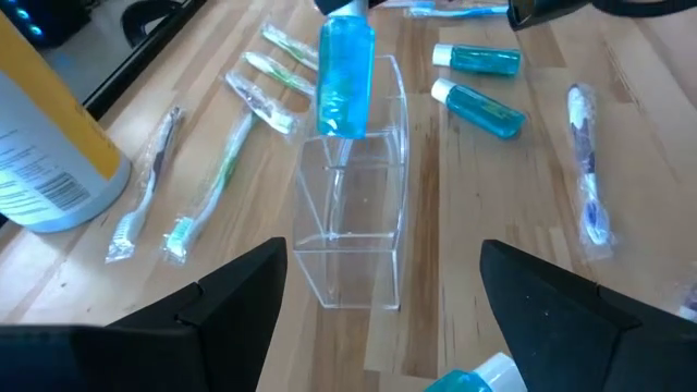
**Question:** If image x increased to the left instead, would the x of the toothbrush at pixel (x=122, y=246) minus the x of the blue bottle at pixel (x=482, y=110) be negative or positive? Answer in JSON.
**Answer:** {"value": "positive"}

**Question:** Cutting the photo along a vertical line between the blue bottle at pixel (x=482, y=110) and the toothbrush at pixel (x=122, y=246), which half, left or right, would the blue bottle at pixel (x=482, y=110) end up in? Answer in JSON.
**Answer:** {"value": "right"}

